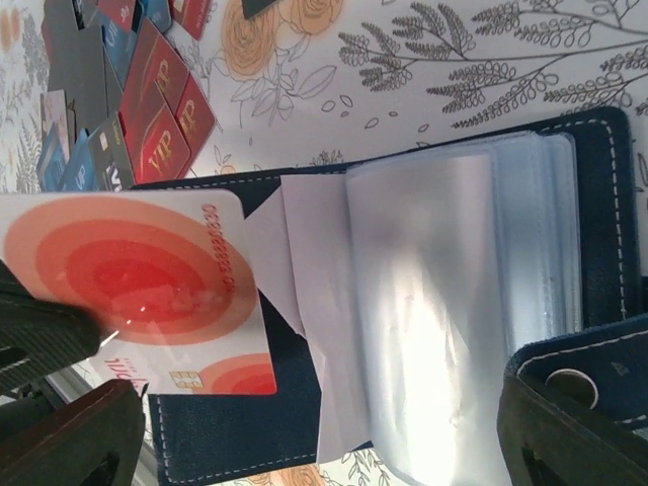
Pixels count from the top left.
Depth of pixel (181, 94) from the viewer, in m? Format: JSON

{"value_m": 0.23}

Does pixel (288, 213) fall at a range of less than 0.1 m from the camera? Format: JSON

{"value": false}

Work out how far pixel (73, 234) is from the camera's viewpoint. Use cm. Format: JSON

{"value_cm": 9}

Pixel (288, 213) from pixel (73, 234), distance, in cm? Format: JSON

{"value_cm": 7}

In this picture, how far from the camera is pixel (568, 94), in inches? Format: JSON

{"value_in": 4}

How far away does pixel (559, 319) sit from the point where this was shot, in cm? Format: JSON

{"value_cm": 11}

